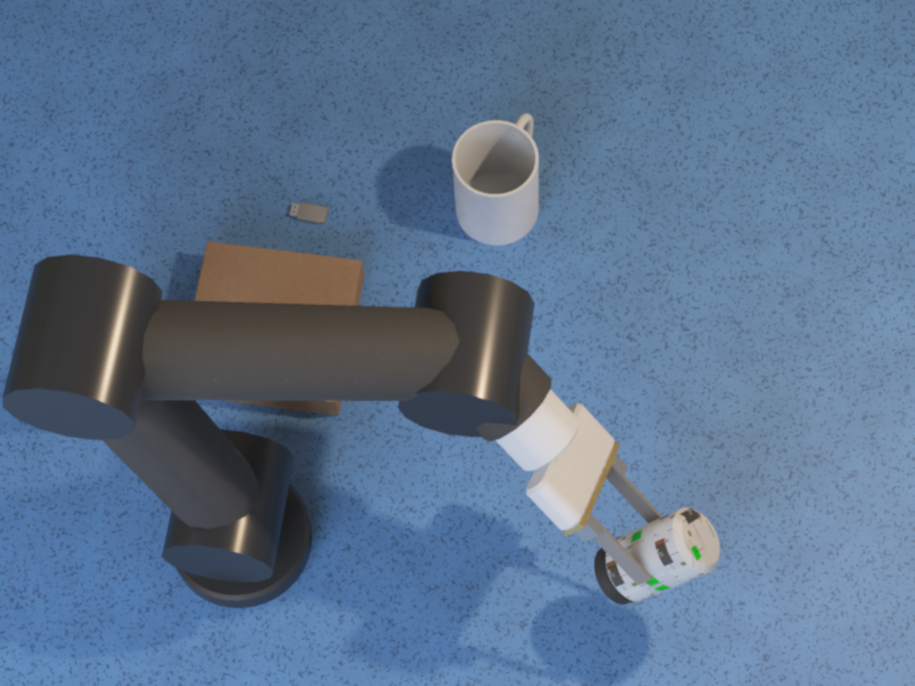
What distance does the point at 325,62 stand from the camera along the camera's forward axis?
96.05 inches

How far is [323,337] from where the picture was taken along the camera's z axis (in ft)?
6.144

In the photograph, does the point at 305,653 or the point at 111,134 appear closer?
the point at 305,653

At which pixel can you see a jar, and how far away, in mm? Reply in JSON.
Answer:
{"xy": [662, 555], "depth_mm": 2033}

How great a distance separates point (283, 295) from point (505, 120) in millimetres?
322

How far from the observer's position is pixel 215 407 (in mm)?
2283

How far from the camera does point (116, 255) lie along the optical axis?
235.5 centimetres

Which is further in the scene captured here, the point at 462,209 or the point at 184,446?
the point at 462,209

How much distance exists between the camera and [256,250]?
90.91 inches

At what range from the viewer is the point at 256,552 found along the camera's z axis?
2071 millimetres

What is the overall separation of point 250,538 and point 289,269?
347 mm

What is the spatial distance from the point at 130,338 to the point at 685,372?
0.715 m

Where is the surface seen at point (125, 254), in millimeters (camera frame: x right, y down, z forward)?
(-353, -94, 2356)

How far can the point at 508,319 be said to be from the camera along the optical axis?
1968 millimetres

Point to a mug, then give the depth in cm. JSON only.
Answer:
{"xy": [496, 171], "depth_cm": 237.5}

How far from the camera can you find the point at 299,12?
2.466 meters

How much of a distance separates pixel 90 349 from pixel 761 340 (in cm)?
81.6

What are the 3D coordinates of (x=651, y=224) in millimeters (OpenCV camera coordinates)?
(206, -125, 2349)

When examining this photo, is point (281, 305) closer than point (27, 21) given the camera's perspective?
Yes
